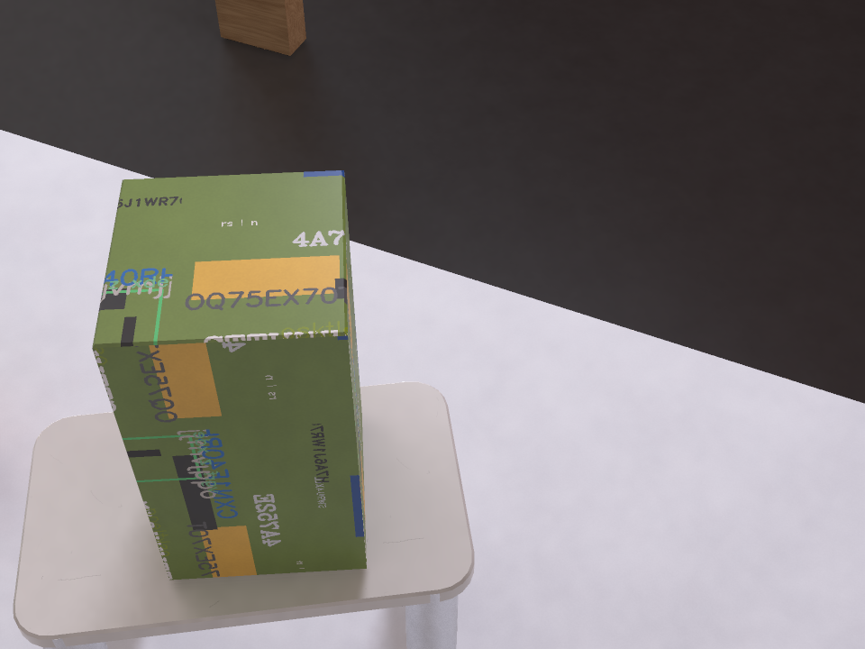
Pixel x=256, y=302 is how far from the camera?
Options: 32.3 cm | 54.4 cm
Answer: 32.3 cm
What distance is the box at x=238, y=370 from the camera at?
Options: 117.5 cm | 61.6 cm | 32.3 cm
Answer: 32.3 cm
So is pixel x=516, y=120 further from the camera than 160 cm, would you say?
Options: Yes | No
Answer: Yes
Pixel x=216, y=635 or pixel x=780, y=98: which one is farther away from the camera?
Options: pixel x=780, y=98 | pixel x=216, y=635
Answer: pixel x=780, y=98
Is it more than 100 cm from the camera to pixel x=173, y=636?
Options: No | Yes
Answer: No
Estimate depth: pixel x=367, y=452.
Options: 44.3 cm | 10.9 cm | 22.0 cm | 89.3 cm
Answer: 44.3 cm
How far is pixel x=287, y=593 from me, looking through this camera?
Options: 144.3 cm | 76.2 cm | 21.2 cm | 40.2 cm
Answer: 40.2 cm
